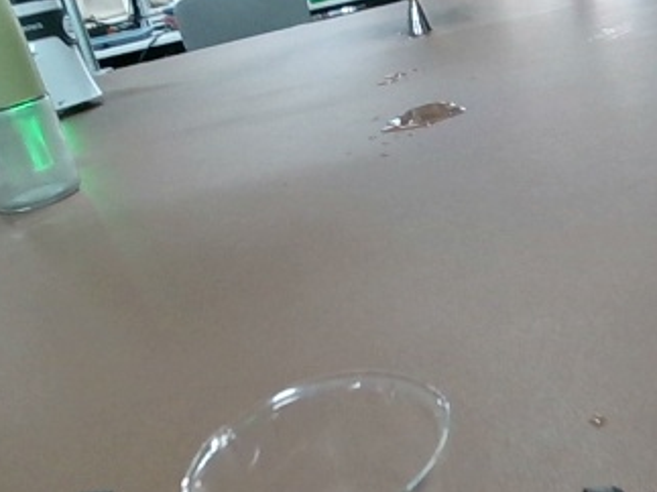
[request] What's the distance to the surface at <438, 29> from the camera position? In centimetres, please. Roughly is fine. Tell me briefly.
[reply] The z-distance from the camera to the surface at <438, 29> is 115 cm.
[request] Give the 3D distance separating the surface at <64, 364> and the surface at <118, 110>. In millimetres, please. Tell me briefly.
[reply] distance from the surface at <64, 364> to the surface at <118, 110> is roughly 847 mm
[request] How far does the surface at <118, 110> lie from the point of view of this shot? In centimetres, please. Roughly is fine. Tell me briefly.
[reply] In camera coordinates, the surface at <118, 110> has a depth of 116 cm.
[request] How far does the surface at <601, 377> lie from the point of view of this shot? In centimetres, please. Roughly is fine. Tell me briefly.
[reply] Along the camera's viewing axis, the surface at <601, 377> is 25 cm out.
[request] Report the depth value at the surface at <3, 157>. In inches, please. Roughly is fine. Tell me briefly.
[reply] The surface at <3, 157> is at a depth of 26 in.
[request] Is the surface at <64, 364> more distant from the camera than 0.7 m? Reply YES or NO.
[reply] NO
